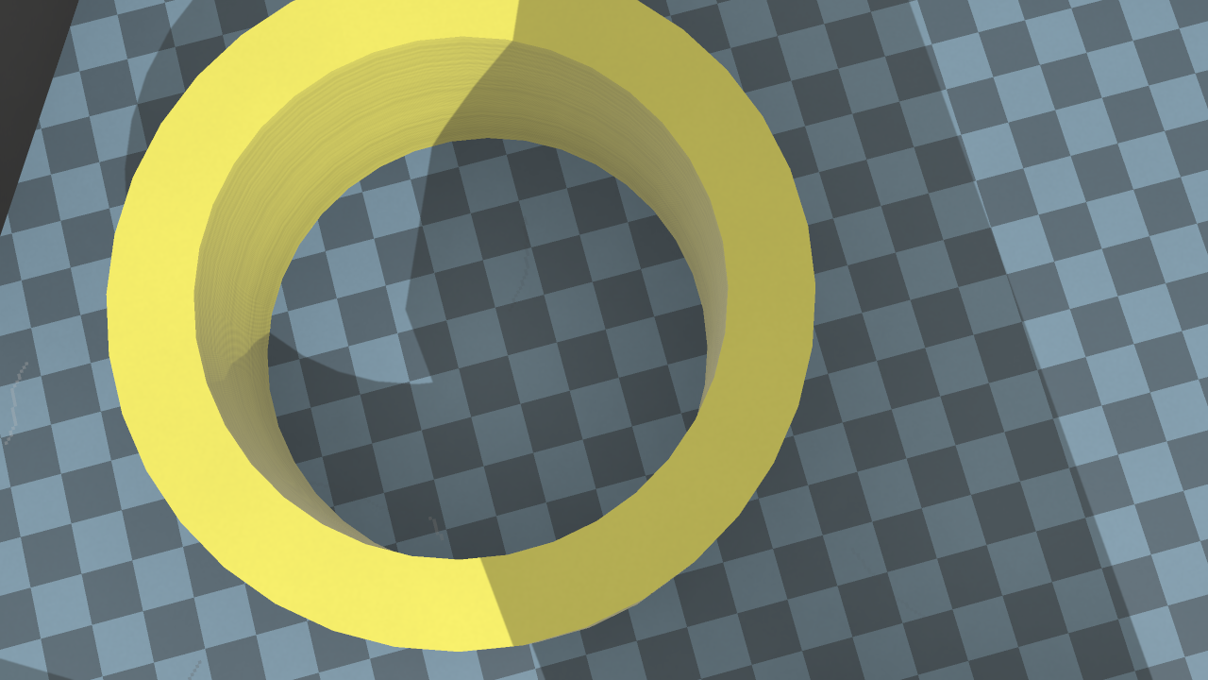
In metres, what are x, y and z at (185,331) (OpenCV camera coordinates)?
(-0.059, -0.001, 0.219)

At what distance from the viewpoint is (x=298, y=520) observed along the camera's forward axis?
0.703 ft

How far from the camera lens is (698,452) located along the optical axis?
21.6 cm

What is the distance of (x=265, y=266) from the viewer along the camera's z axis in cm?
25.7

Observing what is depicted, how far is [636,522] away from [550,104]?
0.075 m

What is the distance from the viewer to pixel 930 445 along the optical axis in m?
0.264

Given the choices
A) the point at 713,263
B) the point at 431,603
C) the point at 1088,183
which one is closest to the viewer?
the point at 431,603

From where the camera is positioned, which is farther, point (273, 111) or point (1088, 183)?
point (1088, 183)

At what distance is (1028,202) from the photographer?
0.272 m

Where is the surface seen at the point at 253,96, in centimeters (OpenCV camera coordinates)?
(-5.1, -3.5, 22.5)

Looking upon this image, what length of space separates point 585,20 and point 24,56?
0.102 meters

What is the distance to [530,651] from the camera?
0.846ft

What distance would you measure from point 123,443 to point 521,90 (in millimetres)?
91

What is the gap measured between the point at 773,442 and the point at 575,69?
0.063 m

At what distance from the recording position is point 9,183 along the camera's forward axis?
0.269 meters

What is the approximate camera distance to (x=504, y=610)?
21.2 cm

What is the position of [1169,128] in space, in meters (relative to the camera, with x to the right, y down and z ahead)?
(0.100, -0.037, 0.274)

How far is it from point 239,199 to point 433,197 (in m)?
0.047

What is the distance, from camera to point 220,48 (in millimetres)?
277

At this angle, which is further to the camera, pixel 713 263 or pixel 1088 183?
pixel 1088 183

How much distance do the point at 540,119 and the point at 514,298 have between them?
3.2 cm

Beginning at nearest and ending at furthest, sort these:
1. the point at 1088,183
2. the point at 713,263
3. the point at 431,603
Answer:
1. the point at 431,603
2. the point at 713,263
3. the point at 1088,183
